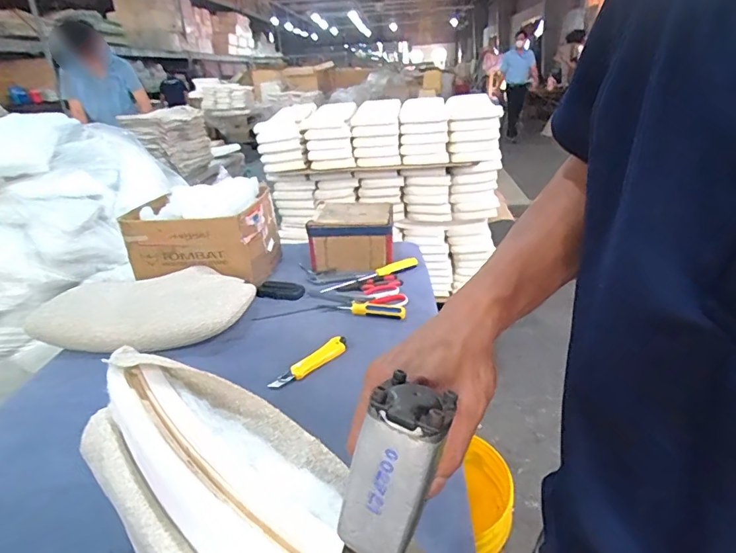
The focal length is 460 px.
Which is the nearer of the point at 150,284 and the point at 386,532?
the point at 386,532

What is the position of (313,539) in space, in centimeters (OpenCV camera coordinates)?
(-3.7, 17.9, 31.5)

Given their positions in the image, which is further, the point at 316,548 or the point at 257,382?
the point at 257,382

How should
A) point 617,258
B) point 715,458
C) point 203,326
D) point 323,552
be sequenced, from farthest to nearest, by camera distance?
point 203,326 → point 323,552 → point 617,258 → point 715,458

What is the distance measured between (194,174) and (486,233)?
5.191ft

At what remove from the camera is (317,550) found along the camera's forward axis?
1.014 feet

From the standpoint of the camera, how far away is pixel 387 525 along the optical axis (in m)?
0.241

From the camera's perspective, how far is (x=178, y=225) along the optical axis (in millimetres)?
1038

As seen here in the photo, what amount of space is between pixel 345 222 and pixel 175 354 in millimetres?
528

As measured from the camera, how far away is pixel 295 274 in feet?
3.951

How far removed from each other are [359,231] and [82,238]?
103.7 cm

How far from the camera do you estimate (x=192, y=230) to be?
40.50 inches

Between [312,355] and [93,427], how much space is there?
0.403 metres

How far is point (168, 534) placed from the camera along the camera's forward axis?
1.185 ft

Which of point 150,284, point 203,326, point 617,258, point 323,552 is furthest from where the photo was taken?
point 150,284

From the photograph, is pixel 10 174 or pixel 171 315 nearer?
pixel 171 315

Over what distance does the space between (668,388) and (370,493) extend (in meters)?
0.160

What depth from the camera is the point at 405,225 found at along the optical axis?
7.459 feet

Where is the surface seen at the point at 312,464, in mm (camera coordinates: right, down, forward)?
(-46, 155, 381)

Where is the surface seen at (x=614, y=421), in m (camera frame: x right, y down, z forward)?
(0.142, 0.083, 0.266)

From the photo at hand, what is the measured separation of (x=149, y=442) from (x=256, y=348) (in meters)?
0.484

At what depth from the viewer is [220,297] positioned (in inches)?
37.84

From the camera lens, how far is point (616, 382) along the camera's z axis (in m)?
0.263
